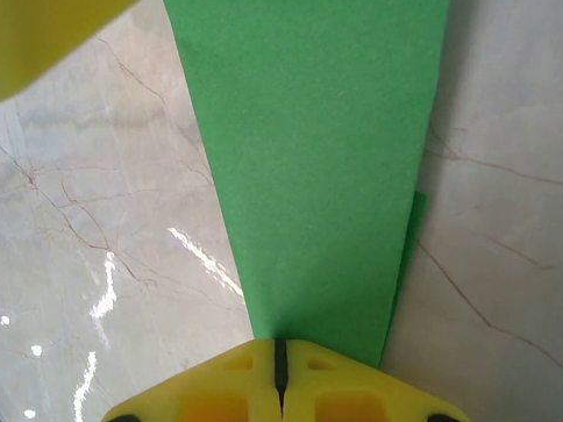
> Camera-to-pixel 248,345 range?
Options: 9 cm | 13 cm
9 cm
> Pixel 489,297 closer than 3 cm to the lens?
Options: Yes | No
No
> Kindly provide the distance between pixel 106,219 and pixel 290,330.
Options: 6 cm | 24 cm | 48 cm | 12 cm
6 cm
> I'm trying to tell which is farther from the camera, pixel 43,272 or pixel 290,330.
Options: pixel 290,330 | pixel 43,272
pixel 43,272
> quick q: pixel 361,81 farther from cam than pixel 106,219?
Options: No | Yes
No
